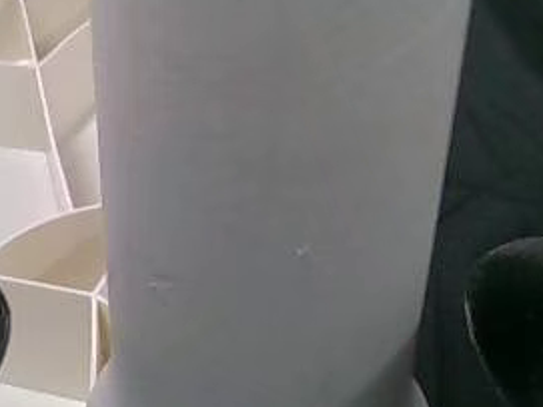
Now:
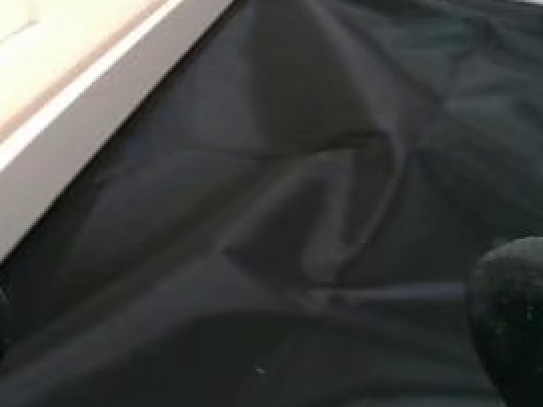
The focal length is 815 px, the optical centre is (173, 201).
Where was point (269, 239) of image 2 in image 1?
out of view
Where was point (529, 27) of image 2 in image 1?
out of view
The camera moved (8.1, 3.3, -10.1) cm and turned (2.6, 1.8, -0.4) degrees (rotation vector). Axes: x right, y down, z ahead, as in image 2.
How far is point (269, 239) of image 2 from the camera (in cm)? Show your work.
In image 1: out of view, so can't triangulate
Depth: about 28.9 cm
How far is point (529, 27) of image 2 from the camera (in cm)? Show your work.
In image 1: out of view, so can't triangulate
Depth: about 47.0 cm
